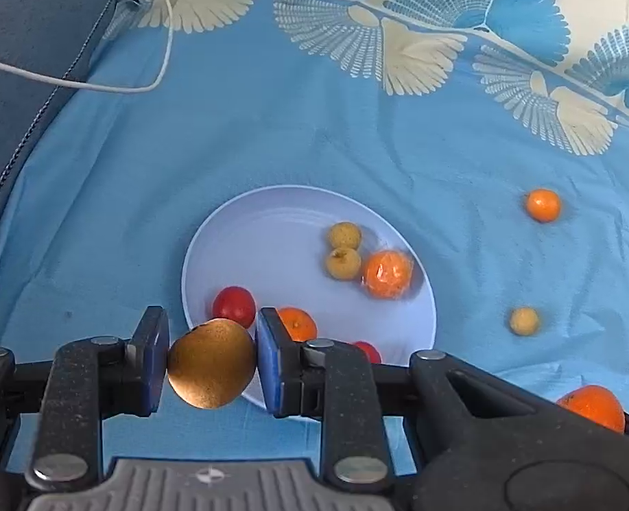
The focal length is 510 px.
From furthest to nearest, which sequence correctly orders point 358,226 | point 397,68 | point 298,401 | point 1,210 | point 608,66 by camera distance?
point 608,66, point 397,68, point 358,226, point 1,210, point 298,401

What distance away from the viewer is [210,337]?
13.5 cm

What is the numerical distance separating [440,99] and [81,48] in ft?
1.31

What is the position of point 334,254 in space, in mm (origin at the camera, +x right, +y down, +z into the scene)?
(15, 0, 390)

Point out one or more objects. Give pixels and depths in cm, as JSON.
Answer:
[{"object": "brownish-yellow fruit", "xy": [212, 362], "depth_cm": 13.2}, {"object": "pale plate", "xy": [229, 245], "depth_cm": 37.6}]

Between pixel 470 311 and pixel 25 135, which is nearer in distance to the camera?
pixel 25 135

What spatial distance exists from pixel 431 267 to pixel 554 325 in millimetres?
141

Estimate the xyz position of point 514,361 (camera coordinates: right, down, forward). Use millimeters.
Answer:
(174, 92, 409)

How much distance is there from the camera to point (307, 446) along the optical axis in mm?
317

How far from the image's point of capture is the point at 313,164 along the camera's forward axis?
45.5 centimetres

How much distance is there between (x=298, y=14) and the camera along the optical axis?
0.58 meters

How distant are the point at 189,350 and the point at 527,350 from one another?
36.9cm

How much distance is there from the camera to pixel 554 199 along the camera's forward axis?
0.50 metres

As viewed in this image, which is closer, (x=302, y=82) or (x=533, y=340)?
(x=533, y=340)

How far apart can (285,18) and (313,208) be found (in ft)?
0.98

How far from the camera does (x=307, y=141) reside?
0.47m

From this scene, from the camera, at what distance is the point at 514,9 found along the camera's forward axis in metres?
0.61

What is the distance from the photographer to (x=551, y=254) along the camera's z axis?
49.3 cm
